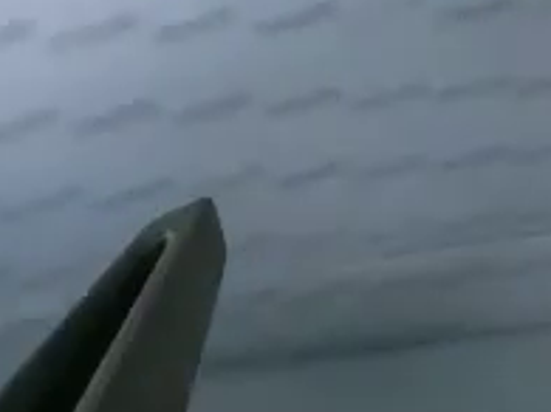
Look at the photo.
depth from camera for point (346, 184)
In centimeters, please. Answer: ~28.9 centimeters
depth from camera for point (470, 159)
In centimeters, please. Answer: ~28.7 centimeters
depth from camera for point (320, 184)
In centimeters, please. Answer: ~28.8 centimeters
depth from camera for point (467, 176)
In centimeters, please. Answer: ~29.0 centimeters
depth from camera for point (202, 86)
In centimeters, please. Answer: ~26.6 centimeters
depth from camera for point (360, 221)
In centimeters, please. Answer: ~29.7 centimeters
